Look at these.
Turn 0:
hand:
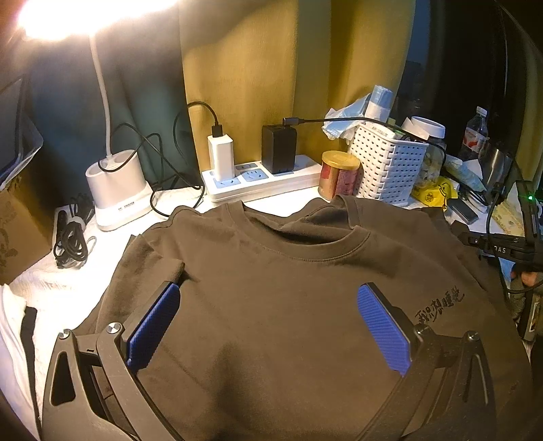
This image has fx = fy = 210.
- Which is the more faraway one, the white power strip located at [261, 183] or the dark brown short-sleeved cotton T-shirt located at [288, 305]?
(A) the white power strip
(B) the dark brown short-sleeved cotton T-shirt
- A
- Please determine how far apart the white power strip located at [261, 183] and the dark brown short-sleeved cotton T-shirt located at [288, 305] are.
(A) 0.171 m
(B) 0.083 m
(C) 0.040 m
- A
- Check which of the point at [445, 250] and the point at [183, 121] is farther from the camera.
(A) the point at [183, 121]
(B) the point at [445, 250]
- A
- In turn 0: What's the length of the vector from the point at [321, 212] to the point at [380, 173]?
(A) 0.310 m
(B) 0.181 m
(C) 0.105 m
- C
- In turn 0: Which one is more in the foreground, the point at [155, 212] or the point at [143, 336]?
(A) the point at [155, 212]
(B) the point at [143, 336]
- B
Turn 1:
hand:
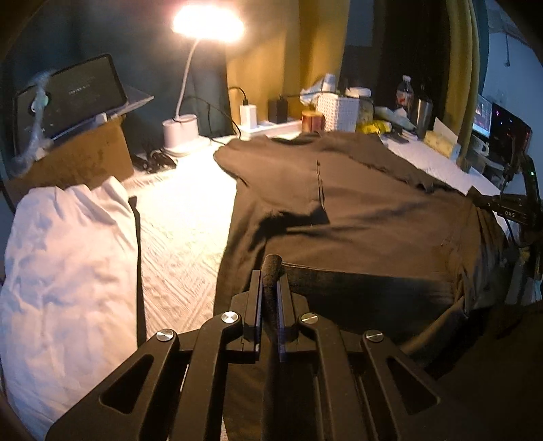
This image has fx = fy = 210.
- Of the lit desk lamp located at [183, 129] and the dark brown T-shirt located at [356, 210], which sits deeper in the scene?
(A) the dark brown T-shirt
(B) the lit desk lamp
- B
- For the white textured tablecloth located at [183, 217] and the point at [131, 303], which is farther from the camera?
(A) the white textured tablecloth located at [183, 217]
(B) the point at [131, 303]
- A
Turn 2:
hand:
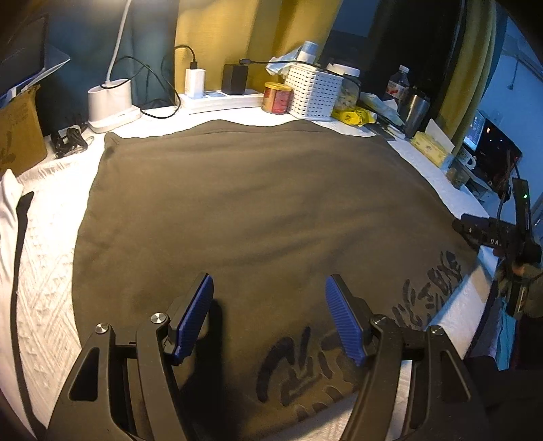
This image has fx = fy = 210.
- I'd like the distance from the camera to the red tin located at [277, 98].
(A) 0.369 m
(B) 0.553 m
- A
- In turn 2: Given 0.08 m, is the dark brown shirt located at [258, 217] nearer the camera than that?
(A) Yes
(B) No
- B
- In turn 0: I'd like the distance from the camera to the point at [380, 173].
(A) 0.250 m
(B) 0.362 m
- A
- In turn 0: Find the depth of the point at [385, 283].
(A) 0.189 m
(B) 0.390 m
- A
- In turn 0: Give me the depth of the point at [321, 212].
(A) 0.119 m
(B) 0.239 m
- B
